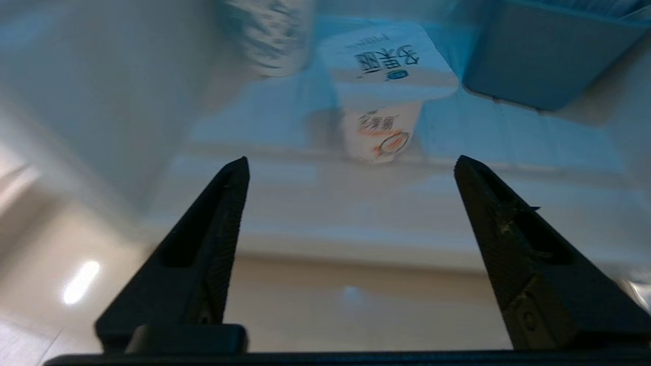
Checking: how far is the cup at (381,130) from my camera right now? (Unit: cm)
19.7 cm
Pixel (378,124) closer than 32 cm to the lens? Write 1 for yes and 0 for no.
1
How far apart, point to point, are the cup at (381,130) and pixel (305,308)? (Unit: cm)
12.7 cm
